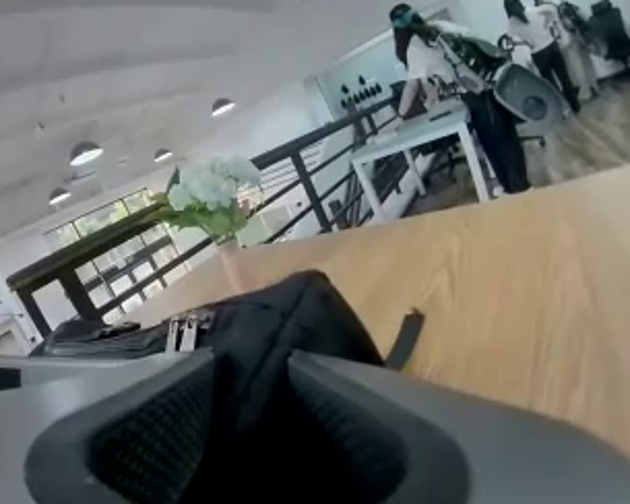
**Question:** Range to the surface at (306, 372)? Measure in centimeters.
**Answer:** About 10.3 cm

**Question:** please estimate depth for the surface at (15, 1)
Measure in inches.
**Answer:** About 61.4 in

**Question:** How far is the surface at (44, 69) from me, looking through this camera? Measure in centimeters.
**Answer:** About 274.2 cm

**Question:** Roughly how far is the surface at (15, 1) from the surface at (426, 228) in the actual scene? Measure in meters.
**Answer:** About 4.056 m

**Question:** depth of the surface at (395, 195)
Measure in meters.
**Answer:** About 3.083 m

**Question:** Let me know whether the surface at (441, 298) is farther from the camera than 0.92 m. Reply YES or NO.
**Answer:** NO

